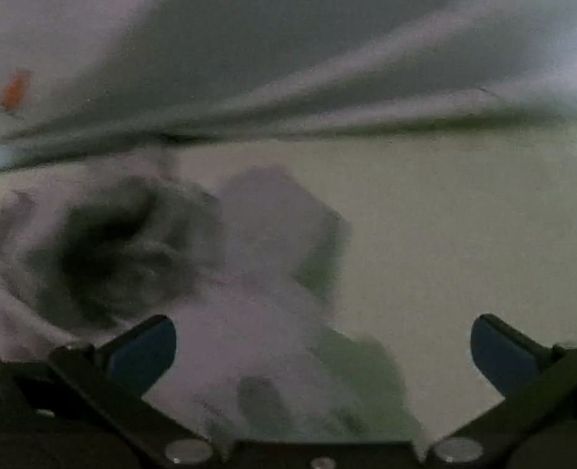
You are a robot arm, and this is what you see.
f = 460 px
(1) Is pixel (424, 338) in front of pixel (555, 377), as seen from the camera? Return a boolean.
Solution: false
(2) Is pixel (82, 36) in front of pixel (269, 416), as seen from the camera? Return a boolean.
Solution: false
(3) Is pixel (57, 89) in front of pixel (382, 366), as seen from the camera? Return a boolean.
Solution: false
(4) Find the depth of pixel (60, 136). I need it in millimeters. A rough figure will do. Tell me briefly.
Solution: Roughly 430 millimetres.
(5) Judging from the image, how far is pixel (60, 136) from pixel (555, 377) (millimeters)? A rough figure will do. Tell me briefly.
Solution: ~477 millimetres
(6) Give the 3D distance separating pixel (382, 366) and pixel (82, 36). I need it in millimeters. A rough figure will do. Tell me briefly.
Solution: About 338 millimetres, straight-line.
